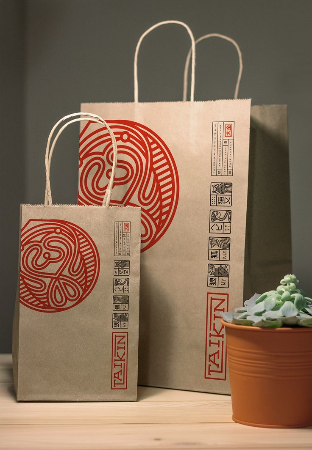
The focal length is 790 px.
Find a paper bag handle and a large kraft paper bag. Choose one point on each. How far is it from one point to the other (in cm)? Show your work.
Paper bag handle: at (51, 149), depth ≈ 86.0 cm
Large kraft paper bag: at (178, 224), depth ≈ 87.4 cm
Difference across the image ≈ 16.2 cm
Depth difference = 87.4 − 86.0 = 1.4 cm
Straight-line distance = √(difference across the image² + depth difference²) = √(16.2² + 1.4²) = 16.3 cm
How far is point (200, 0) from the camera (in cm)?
102.9
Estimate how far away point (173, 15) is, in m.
1.03
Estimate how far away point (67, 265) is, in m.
0.83
